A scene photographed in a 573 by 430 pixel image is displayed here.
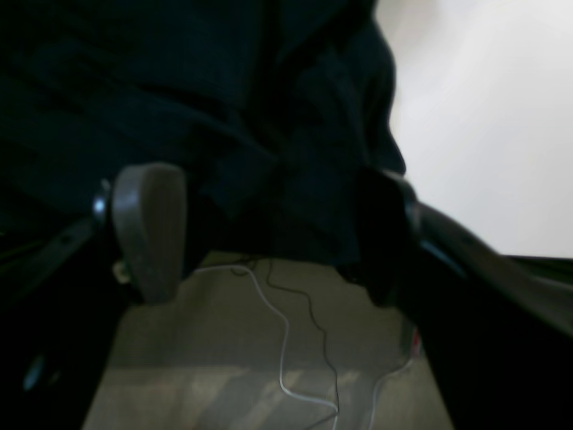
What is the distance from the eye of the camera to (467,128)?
220 millimetres

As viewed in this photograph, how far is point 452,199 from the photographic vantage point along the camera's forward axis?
22.1cm

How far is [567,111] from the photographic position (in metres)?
0.240

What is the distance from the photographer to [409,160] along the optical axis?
0.693 feet

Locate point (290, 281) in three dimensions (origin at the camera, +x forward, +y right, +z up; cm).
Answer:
(98.5, 1.0, -20.0)

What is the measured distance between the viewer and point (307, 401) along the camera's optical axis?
41.06 inches

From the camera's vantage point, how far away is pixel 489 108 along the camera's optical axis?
0.730ft

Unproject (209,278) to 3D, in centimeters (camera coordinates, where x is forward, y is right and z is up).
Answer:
(91.8, -21.9, -18.1)

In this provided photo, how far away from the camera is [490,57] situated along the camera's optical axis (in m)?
0.219

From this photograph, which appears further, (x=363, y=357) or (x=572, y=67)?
(x=363, y=357)

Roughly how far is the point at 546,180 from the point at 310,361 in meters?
0.935

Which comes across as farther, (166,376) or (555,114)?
(166,376)

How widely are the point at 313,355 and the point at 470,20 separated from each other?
997mm

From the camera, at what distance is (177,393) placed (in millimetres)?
928

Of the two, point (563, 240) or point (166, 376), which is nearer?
point (563, 240)

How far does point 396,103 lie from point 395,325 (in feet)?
3.420

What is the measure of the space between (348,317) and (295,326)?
0.177 metres

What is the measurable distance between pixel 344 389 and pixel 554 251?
3.257 feet

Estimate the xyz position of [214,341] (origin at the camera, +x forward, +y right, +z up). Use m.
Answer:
(0.942, -0.211, -0.368)

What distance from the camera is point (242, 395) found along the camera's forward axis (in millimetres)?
982

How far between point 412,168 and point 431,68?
63mm
